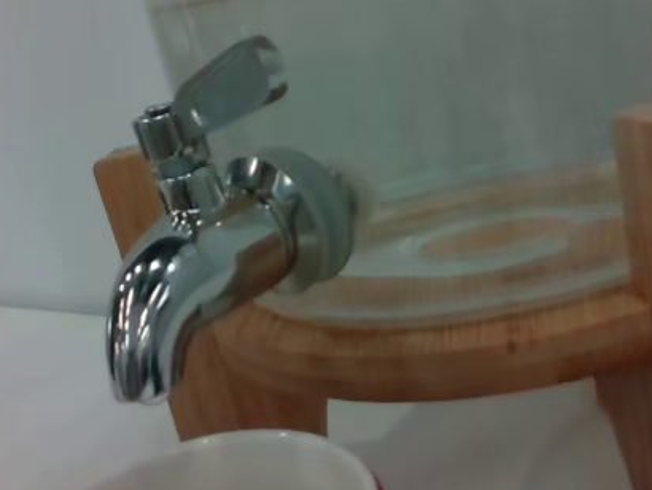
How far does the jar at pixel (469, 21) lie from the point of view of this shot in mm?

196 mm

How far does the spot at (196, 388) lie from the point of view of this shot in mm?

297 mm

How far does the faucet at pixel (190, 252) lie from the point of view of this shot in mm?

197 mm

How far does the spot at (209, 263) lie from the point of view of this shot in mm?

198 mm

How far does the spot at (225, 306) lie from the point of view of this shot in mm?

200 mm

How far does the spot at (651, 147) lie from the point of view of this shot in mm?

183 mm

